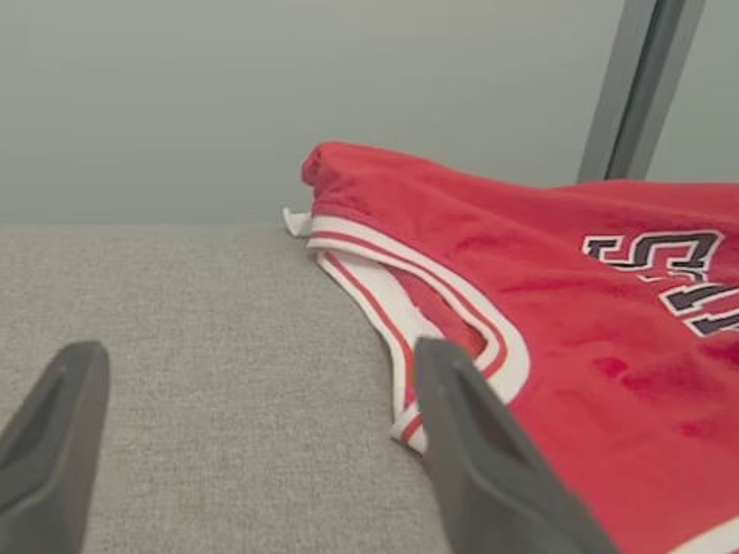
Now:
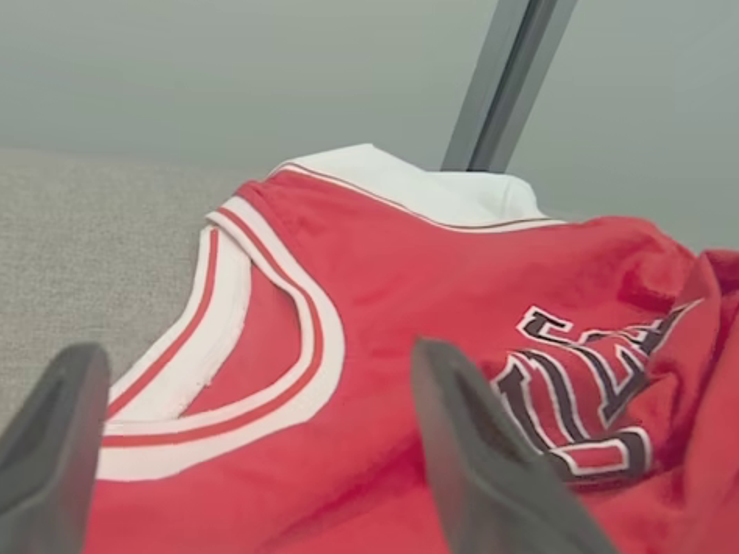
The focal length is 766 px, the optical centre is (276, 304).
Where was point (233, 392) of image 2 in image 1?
hidden
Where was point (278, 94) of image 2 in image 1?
[401, 143]
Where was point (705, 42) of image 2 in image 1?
out of view
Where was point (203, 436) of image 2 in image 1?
hidden
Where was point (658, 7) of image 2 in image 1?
out of view
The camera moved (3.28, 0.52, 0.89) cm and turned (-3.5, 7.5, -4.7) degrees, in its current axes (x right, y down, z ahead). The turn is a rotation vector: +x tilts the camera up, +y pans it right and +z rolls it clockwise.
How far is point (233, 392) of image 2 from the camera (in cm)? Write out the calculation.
In image 1: hidden, so can't triangulate
Depth ~ 24.5 cm
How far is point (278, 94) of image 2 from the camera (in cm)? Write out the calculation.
In image 1: (401, 143)
Lens distortion: small
Corrected for the turn = (401, 143) rotated by (3.5, -7.5, 4.7) degrees = (315, 103)
Shift in x = 315 - 278 = 37 px
Pixels from centre = 315 - 276 = 39 px
Depth = (focal length * move right - pixels from centre * move ahead) / shift = (766 * 3.28 - 39 * 0.89) / 37 = (2512.48 - 34.71) / 37 = 2477.77 / 37 = 67.0 cm
